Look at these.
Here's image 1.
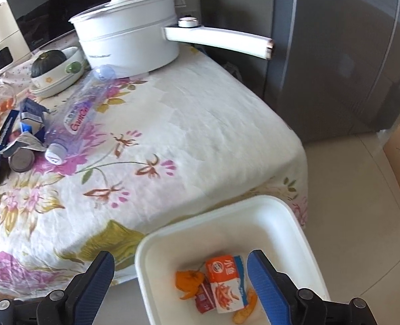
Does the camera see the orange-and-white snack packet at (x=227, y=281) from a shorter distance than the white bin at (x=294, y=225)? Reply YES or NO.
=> NO.
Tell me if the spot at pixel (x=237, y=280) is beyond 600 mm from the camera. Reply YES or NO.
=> NO.
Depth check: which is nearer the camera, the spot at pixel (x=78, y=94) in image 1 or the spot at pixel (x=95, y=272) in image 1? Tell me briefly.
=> The spot at pixel (x=95, y=272) in image 1, I think.
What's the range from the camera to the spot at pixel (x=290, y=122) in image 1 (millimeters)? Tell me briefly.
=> 530 mm from the camera.
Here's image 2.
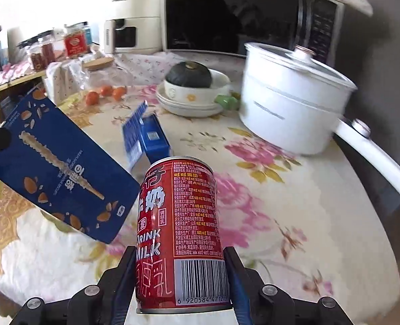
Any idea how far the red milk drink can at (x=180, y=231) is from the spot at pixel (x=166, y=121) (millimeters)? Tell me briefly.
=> Around 375 mm, point to point.
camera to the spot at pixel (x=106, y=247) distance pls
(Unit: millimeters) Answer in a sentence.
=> The camera is 217 mm from the spot at pixel (x=106, y=247).
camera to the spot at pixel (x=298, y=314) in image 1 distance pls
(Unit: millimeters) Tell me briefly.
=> Roughly 57 mm.
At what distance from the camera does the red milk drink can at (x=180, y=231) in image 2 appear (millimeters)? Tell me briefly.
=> Depth: 91 mm.
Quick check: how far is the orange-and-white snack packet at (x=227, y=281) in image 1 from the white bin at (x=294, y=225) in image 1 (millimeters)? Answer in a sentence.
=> That's roughly 218 mm.
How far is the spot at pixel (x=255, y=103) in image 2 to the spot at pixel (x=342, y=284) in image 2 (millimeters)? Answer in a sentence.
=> I'd say 334 mm.
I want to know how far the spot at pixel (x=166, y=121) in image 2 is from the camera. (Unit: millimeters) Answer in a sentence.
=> It's roughly 440 mm from the lens.
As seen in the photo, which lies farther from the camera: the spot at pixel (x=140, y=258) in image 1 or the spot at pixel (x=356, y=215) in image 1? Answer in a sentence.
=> It's the spot at pixel (x=356, y=215) in image 1.
